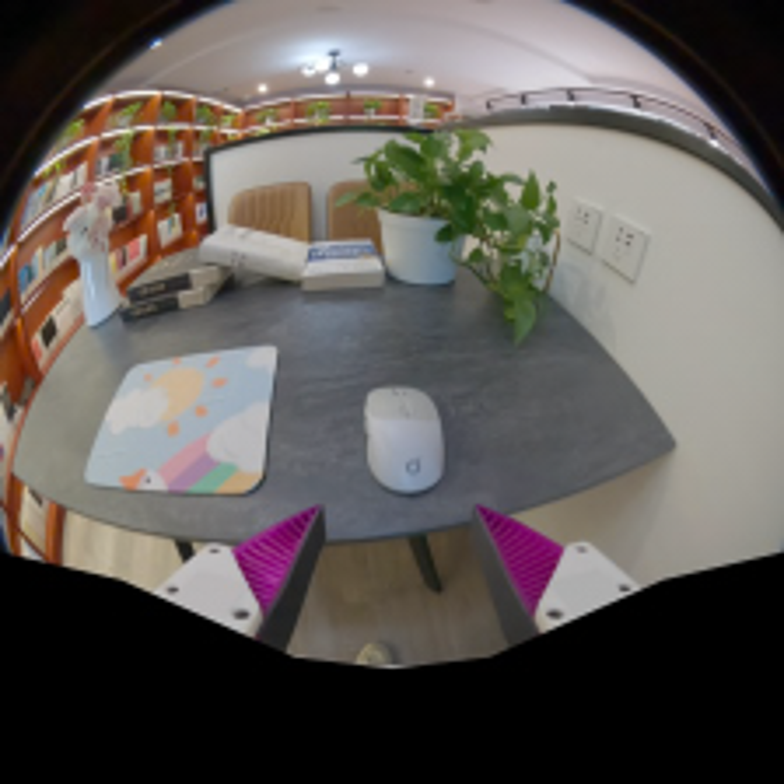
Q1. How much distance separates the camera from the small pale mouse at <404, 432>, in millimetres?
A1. about 234 mm

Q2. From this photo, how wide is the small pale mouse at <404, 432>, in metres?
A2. about 0.058 m

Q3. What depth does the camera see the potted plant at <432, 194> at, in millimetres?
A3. about 373 mm

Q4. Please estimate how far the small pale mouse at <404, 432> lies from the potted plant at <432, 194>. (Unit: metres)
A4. about 0.348 m

